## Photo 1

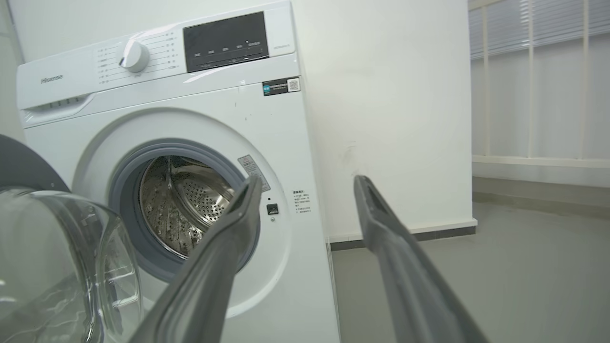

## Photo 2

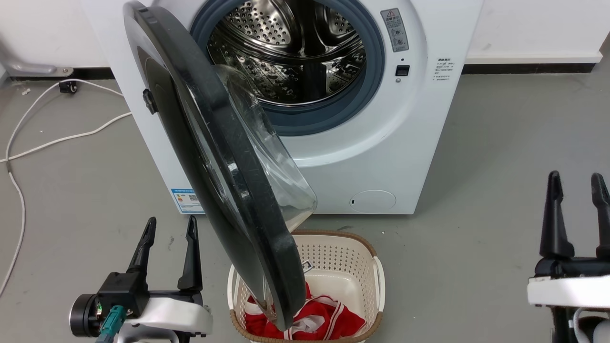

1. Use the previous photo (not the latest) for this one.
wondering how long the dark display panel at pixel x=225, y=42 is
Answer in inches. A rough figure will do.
6in
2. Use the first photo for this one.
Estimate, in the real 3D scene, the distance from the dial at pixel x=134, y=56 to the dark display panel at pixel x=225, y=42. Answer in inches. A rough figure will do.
7in
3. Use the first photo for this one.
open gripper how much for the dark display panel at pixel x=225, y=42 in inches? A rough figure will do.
3in
